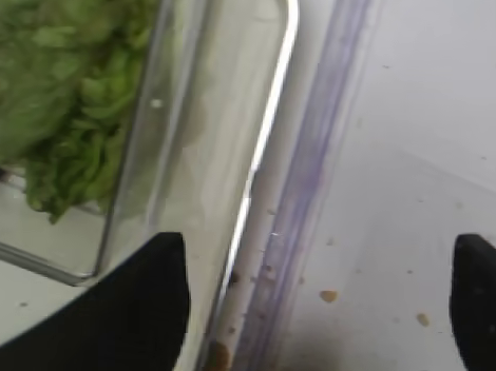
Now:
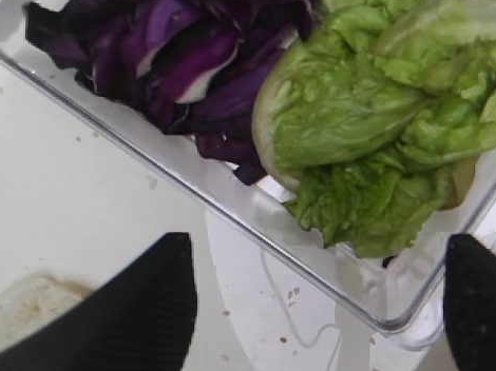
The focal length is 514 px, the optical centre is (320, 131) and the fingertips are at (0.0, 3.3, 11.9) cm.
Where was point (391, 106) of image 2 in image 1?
[71, 73]
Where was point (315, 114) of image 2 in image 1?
[8, 101]
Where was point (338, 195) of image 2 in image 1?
[54, 170]
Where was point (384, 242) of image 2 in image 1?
[109, 200]
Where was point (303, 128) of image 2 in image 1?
out of view
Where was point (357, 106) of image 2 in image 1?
[40, 82]
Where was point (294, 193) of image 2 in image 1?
[25, 179]
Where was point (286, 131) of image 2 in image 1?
out of view
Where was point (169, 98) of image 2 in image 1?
out of view
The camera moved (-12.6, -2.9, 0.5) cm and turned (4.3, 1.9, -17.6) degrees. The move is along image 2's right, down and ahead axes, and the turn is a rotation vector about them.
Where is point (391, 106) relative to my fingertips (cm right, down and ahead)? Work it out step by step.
Match in image 1: (71, 73)
Lens distortion: small
Without the rotation = (71, 73) rotated by (-4.3, -1.9, 17.6) degrees = (76, 35)
Disparity in x = 76 - 391 = -315 px
Pixels from centre = 76 - 320 = -244 px
Depth = (focal length * move right - pixels from centre * move ahead) / disparity = (514 * (-12.6) - (-244) * 0.5) / (-315) = (-6476.4 - (-122)) / (-315) = -6354.4 / (-315) = 20.2 cm
Right of the camera = (x - centre x) * depth / focal length = (391 - 320) * 20.2 / 514 = 2.8 cm
Down from the camera = (y - centre y) * depth / focal length = (106 - 131) * 20.2 / 514 = -1.0 cm
From the fingertips = (right, down, depth) - fingertips = (2.8, -1.0, 20.2) - (0.0, 3.3, 11.9) = (2.8, -4.3, 8.3) cm
If I closed now, would that point be between the fingertips? no
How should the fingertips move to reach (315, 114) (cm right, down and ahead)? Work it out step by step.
Match in image 1: (8, 101)
Lens distortion: small
Without the rotation = (8, 101) rotated by (-4.3, -1.9, 17.6) degrees = (6, 42)
Disparity in x = 6 - 315 = -309 px
Pixels from centre = 6 - 320 = -314 px
Depth = (focal length * move right - pixels from centre * move ahead) / disparity = (514 * (-12.6) - (-314) * 0.5) / (-309) = (-6476.4 - (-157)) / (-309) = -6319.4 / (-309) = 20.5 cm
Right of the camera = (x - centre x) * depth / focal length = (315 - 320) * 20.5 / 514 = -0.2 cm
Down from the camera = (y - centre y) * depth / focal length = (114 - 131) * 20.5 / 514 = -0.7 cm
From the fingertips = (right, down, depth) - fingertips = (-0.2, -0.7, 20.5) - (0.0, 3.3, 11.9) = (-0.2, -4.0, 8.6) cm
If I closed now, would that point be between the fingertips? no
